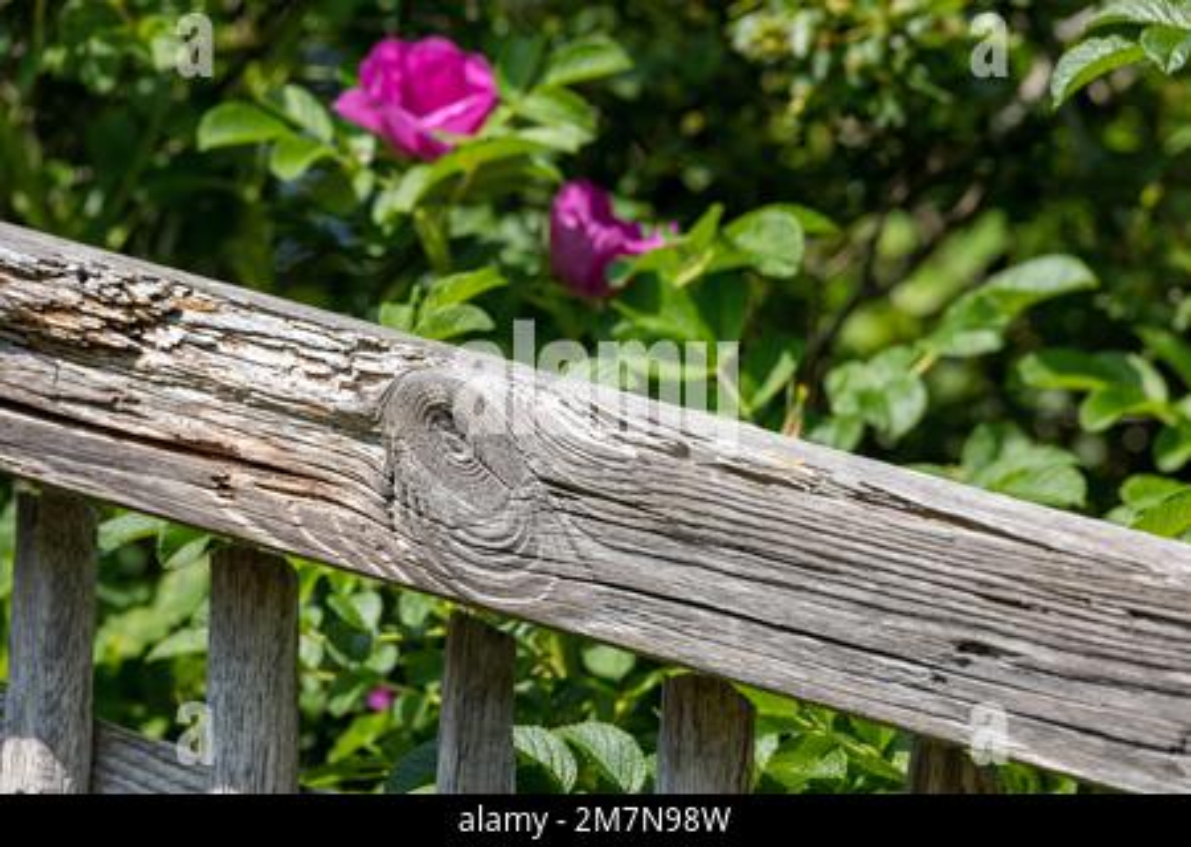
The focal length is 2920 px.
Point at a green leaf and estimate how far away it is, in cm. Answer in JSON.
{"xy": [453, 173], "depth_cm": 121.0}
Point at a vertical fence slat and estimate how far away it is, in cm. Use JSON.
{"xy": [252, 673], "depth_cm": 100.7}
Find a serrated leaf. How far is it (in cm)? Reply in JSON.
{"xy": [1004, 303], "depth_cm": 126.0}
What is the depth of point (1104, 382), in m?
1.266
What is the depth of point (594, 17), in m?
1.563
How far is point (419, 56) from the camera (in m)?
1.234
